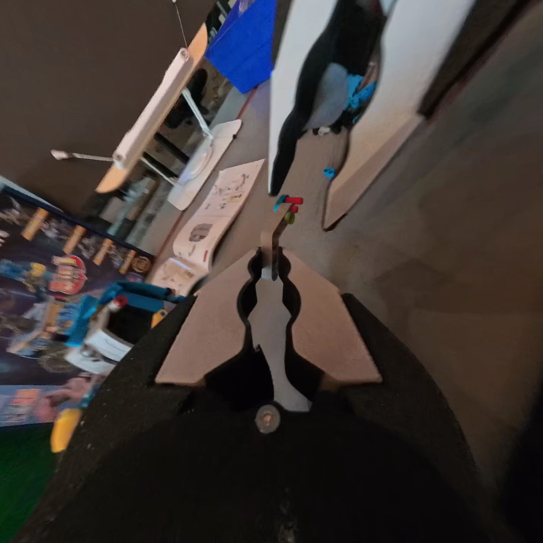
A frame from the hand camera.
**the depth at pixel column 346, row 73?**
134 mm.

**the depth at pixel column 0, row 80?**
315 mm.

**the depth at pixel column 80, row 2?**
317 mm.

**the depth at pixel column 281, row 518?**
38 mm.

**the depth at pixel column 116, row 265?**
414 mm.

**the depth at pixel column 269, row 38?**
390 mm.

